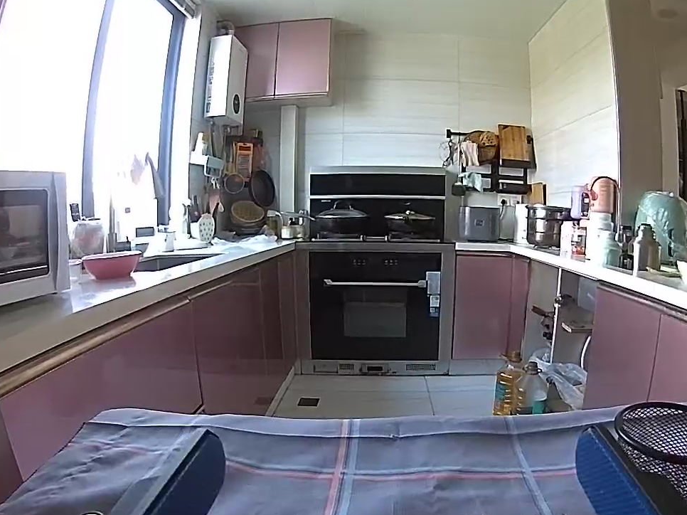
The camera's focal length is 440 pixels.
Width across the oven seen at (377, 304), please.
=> roughly 0.86 m
